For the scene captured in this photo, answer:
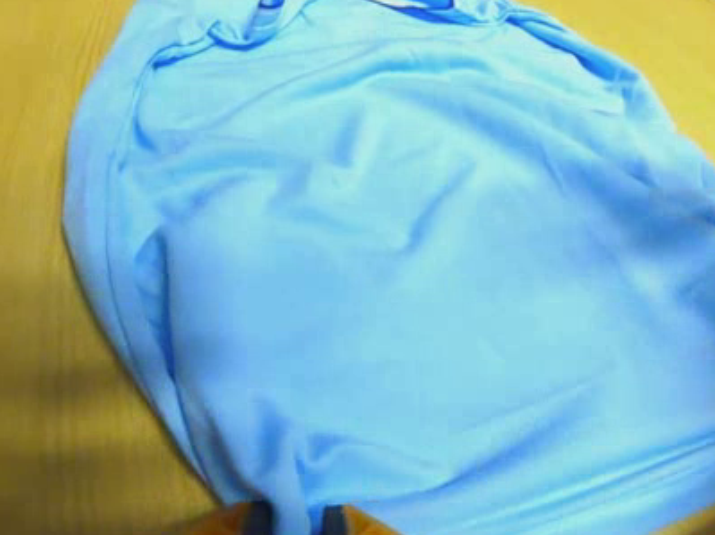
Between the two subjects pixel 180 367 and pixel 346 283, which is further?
pixel 346 283

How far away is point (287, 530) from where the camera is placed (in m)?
0.129

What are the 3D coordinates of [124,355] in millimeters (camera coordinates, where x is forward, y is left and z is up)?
(166, 71, -31)

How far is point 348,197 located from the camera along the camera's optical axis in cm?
22.2

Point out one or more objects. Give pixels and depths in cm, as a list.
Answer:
- light blue shirt [396,244]: 20.7 cm

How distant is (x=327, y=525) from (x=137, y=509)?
2.09 inches

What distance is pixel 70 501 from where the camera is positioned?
13.4 centimetres

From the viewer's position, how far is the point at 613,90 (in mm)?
305

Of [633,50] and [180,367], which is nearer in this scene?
[180,367]

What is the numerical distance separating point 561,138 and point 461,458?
0.588ft

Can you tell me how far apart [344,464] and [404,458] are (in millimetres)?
17

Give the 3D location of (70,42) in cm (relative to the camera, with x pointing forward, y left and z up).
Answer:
(30.3, 17.5, 16.0)

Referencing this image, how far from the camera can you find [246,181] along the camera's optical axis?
0.722ft

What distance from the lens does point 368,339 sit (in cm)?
17.9

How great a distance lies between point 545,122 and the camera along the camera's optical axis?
10.49 inches

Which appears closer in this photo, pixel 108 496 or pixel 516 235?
pixel 108 496

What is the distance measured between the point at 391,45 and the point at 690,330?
0.219m

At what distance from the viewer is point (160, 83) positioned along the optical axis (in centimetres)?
26.8
